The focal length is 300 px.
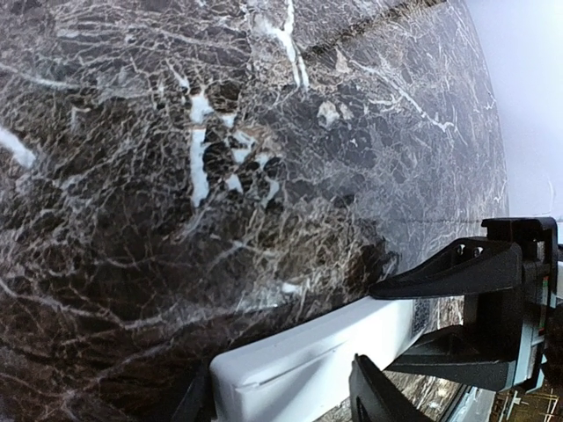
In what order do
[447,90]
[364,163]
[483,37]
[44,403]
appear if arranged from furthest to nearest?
1. [483,37]
2. [447,90]
3. [364,163]
4. [44,403]

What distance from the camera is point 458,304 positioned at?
26.9cm

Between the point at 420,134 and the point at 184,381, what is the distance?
218mm

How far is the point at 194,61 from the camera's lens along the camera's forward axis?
9.6 centimetres

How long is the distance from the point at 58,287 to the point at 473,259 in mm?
169

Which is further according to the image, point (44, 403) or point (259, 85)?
point (259, 85)

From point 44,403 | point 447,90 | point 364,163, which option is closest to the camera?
point 44,403

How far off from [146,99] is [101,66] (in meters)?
0.019

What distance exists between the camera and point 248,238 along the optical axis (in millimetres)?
109

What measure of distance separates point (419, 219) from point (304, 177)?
0.117 metres

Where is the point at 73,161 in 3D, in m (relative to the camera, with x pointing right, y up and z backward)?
(-0.057, 0.015, -0.072)

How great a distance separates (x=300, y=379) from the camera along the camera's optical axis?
98mm

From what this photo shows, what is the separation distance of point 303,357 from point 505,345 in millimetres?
118

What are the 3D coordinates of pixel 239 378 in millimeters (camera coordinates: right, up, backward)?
(-11, -52, -84)

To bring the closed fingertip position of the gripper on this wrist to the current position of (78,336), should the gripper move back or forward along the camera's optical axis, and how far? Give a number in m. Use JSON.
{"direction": "back", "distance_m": 0.022}

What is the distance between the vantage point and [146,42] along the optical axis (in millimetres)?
84

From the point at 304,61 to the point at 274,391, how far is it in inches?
5.44

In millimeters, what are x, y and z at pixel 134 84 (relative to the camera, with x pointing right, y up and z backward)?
(-44, 40, -83)

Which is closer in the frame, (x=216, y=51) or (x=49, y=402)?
(x=49, y=402)

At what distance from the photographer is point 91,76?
0.074 meters

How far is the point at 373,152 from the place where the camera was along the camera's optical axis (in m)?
0.162

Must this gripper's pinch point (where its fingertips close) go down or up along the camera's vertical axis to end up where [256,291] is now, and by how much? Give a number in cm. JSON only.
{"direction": "up", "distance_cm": 2.4}

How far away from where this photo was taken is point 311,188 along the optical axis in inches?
5.12

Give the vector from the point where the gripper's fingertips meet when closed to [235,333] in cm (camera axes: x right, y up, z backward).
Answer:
(-1.7, 0.9, -1.2)

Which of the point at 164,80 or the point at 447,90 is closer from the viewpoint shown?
the point at 164,80

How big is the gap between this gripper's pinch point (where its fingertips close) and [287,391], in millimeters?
10

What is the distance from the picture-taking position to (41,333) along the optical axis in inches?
2.50
